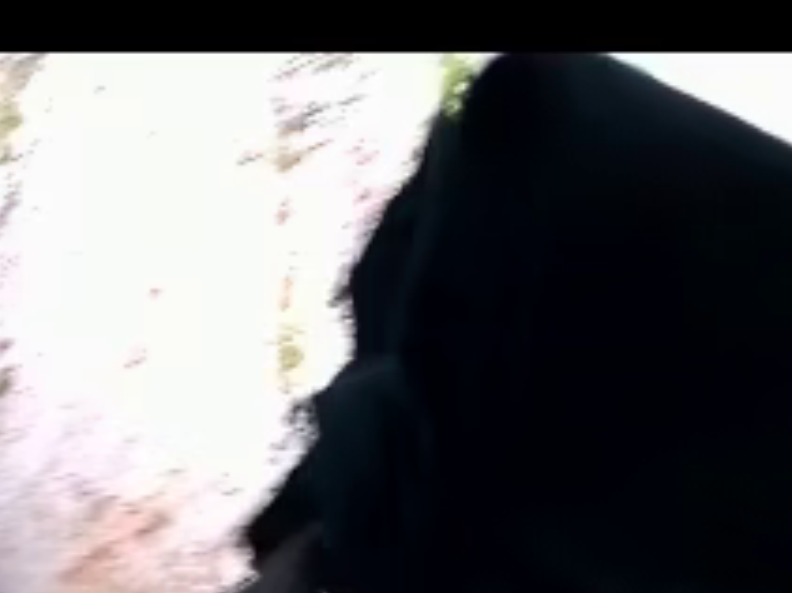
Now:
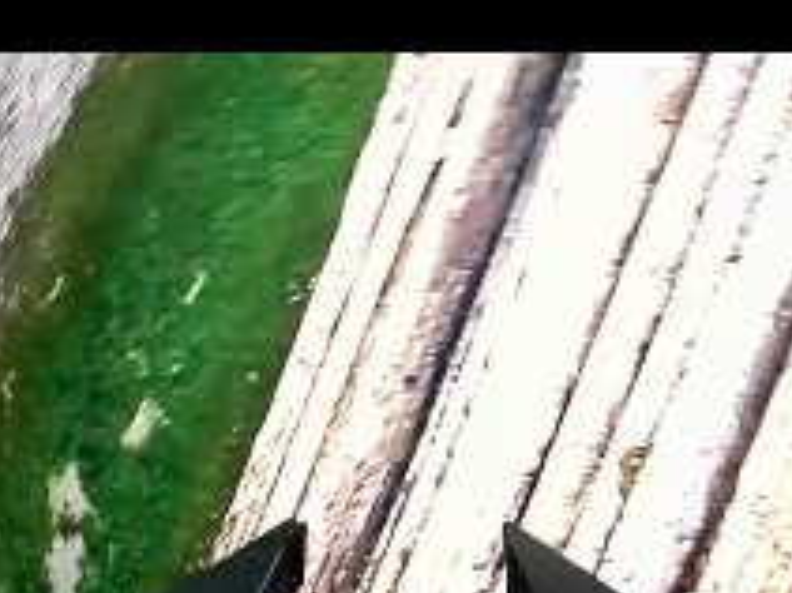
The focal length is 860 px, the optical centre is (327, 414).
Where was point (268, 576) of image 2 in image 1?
on the gripper
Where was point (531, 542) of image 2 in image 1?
on the gripper
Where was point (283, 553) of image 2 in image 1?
on the gripper
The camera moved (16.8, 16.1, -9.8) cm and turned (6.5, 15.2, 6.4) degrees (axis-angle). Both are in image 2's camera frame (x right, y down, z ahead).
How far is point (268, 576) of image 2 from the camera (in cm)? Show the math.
In image 1: it moves with the camera, so can't triangulate
Depth ≈ 13.7 cm
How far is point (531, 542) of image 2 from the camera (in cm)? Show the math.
In image 1: it moves with the camera, so can't triangulate
Depth ≈ 15.4 cm
